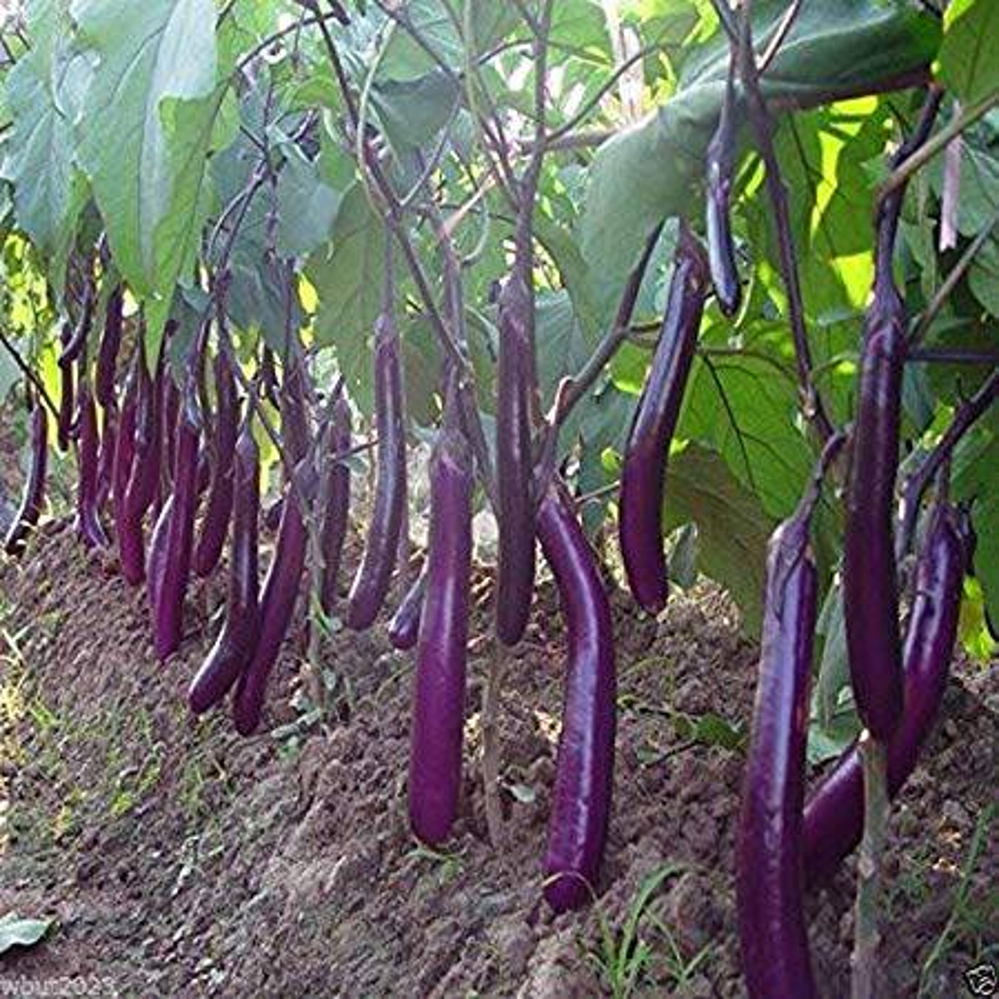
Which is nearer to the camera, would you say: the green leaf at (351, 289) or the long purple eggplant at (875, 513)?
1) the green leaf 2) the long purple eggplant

2)

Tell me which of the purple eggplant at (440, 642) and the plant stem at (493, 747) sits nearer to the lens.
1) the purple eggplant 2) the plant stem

1)

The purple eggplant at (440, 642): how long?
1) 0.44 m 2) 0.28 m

2)

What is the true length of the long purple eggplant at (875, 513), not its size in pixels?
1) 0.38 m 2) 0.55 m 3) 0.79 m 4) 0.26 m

4)

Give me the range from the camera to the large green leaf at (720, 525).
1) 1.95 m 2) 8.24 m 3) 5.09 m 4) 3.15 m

1)

